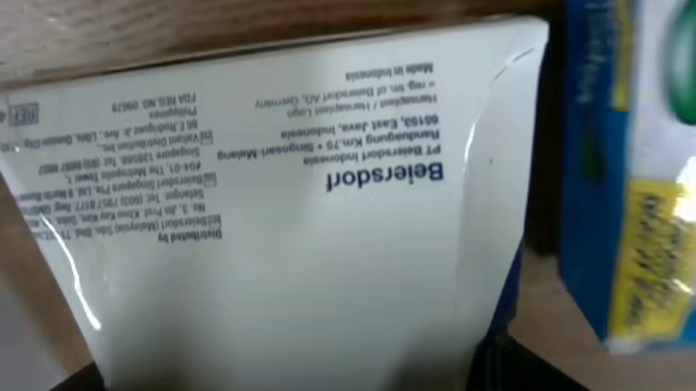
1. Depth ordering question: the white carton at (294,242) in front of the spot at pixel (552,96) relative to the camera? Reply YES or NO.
YES
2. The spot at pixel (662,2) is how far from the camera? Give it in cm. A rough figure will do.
That's 6 cm.
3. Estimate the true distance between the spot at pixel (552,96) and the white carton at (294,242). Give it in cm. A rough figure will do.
About 7 cm, straight-line.
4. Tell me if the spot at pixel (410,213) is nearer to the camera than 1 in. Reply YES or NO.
NO
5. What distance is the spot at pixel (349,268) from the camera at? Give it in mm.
Around 69 mm.
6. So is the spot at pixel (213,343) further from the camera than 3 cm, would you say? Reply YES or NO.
YES
